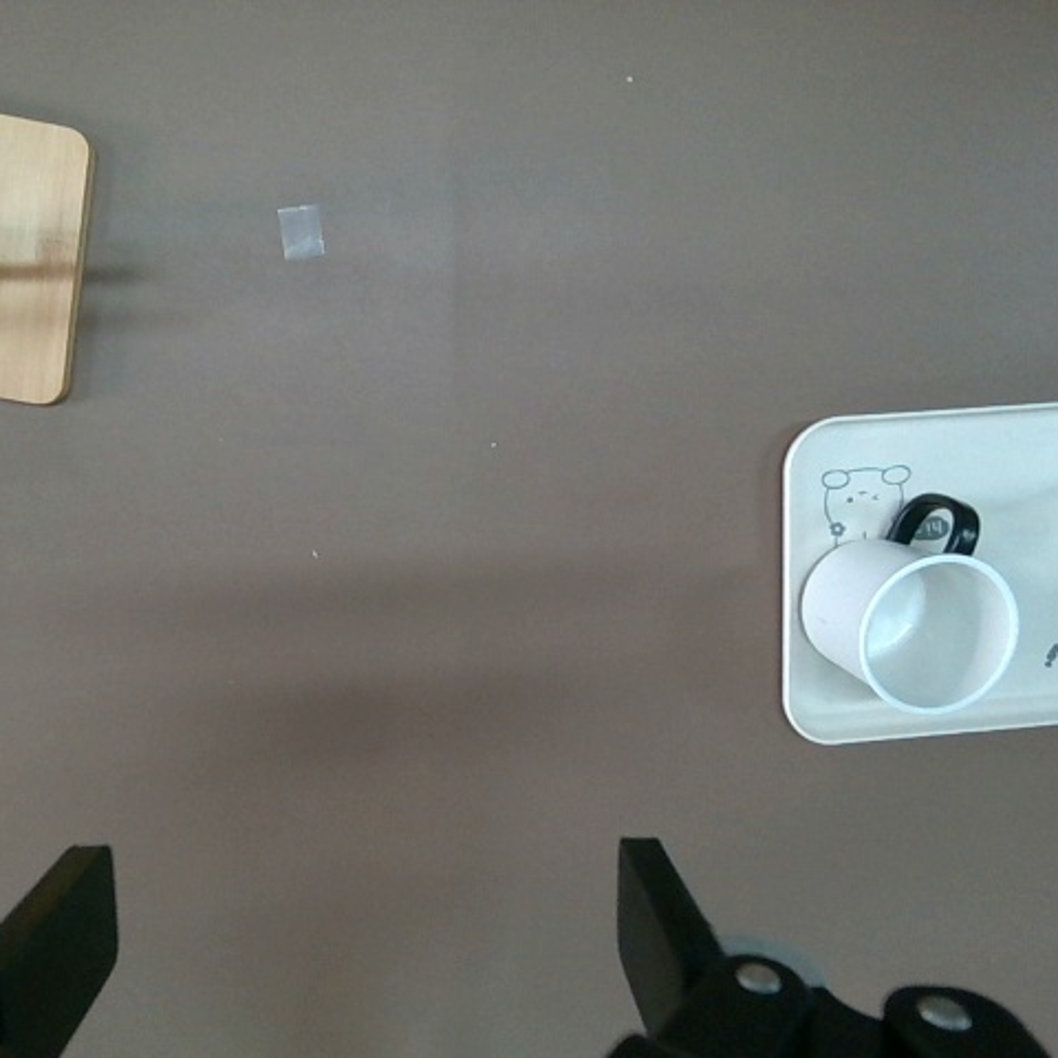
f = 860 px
Q: Were the photo printed and hung upside down on a wall, which of the small white scrap @ (303, 243) or the cup @ (920, 627) would be seen nearer the floor?
A: the cup
B: the small white scrap
A: B: the small white scrap
Q: To place a cup beside the small white scrap @ (303, 243) on the side away from the cup @ (920, 627), should it go left or right of the small white scrap @ (303, 243) in the image?
A: right
B: left
A: B: left
Q: Suppose the image is mirrored top-to-bottom; is the cup @ (920, 627) then positioned higher in it than the small white scrap @ (303, 243)?
A: no
B: yes
A: B: yes
Q: If a detector's box for the small white scrap @ (303, 243) landed squarely on the cup @ (920, 627), is the box displaced to the left or right of where it belongs?
A: right
B: left
A: A: right
